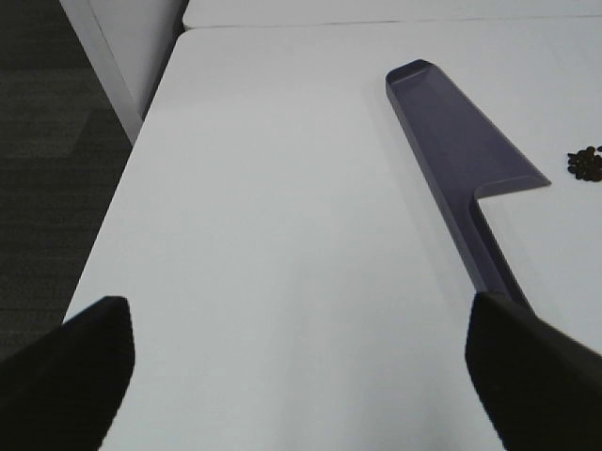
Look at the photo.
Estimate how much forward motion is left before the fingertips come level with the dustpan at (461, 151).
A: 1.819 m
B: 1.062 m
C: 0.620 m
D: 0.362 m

D: 0.362 m

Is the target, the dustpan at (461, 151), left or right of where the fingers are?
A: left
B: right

B: right

